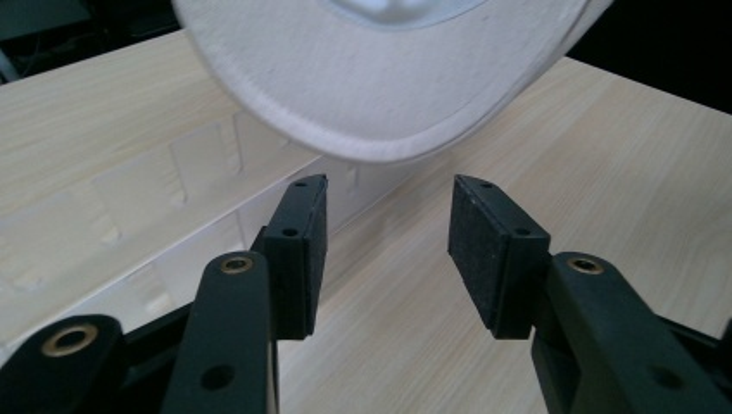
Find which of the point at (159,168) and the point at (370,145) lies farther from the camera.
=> Farther: the point at (159,168)
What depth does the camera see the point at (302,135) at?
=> Its depth is about 12.3 centimeters.
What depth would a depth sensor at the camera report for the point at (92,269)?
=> 20.9 centimeters or so.
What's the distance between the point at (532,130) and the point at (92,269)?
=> It's about 33.6 centimeters.
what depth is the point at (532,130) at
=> The point at (532,130) sits about 32.4 centimeters away.
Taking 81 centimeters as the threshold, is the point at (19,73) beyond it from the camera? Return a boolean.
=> True
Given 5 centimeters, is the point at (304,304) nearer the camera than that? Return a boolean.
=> False
